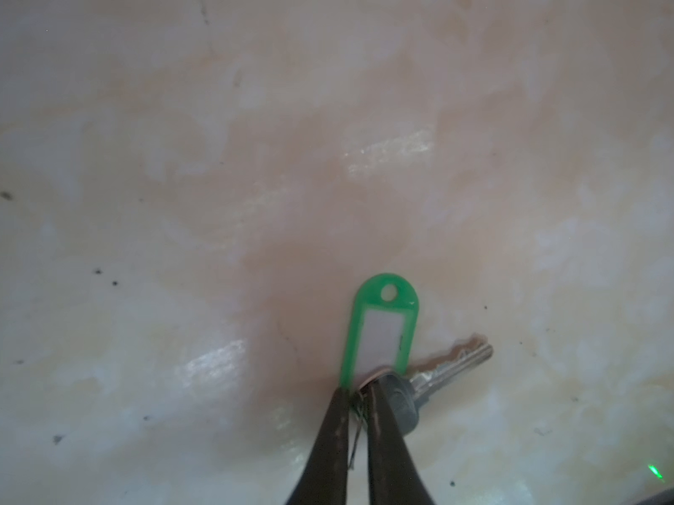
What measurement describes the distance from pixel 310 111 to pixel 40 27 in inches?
2.69

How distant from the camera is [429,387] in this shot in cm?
10.3

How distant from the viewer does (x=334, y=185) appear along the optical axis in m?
0.087

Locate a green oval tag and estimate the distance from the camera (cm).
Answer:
(382, 327), 9.7 cm

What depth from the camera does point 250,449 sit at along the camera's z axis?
0.343 feet

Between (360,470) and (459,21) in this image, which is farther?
(360,470)

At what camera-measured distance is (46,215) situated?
0.084 metres

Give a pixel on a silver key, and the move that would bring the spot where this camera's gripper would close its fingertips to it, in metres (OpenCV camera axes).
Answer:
(453, 367), offset (0.037, -0.007, 0.007)

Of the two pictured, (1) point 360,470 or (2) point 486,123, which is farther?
(1) point 360,470

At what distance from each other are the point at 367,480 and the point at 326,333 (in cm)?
6.0

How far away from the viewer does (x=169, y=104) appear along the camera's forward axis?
8.0 cm

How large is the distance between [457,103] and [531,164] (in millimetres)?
32

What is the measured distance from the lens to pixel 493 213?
0.300 ft

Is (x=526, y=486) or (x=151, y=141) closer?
(x=151, y=141)

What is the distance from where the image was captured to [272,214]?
0.287ft

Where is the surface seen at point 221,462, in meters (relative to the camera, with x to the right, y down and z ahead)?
(-0.039, 0.068, 0.105)

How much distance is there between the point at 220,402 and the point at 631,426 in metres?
0.167

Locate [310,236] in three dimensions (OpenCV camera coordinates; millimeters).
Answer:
(-8, -5, 90)

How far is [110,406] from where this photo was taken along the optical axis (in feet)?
0.320
